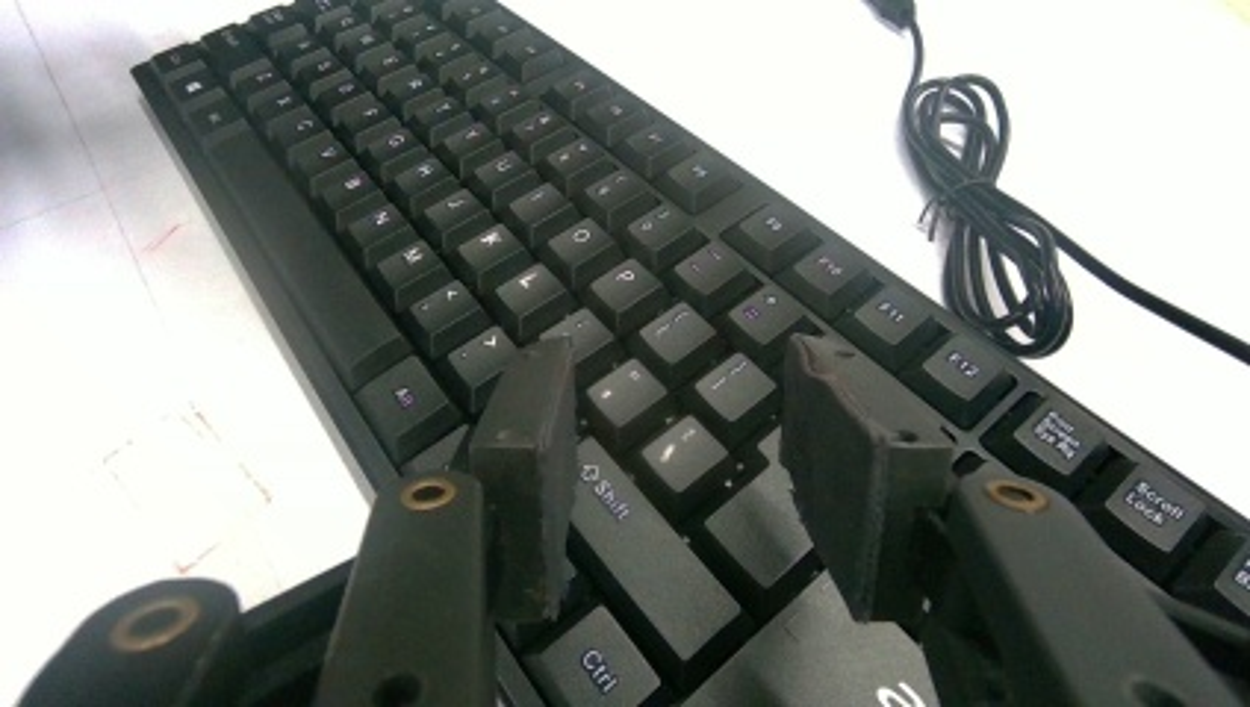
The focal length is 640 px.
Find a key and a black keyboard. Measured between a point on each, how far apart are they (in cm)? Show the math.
Key: pixel (661, 590), depth ≈ 11.6 cm
Black keyboard: pixel (470, 207), depth ≈ 17.6 cm
Gap in the image plane ≈ 9.7 cm
Depth gap = 17.6 - 11.6 = 6.0 cm
Total distance = √(gap in the image plane² + depth gap²) = √(9.7² + 6.0²) = 11.4 cm
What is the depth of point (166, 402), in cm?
16.8
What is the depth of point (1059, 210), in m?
0.198
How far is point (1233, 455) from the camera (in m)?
0.149
